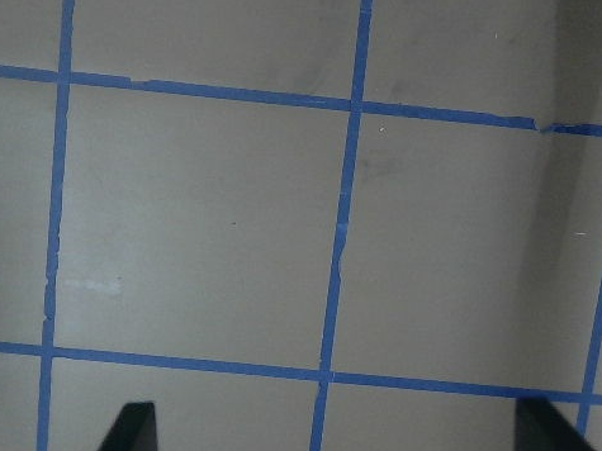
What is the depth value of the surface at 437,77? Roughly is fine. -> 0.49 m.
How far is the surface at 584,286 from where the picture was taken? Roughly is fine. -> 0.52 m.
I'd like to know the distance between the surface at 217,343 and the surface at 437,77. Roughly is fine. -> 0.30 m.
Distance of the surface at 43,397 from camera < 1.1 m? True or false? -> True.
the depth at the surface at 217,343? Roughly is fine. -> 0.52 m.
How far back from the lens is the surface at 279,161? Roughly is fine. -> 0.50 m.
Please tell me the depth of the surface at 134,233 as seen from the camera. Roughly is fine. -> 0.50 m.
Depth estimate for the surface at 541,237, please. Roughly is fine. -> 0.52 m.
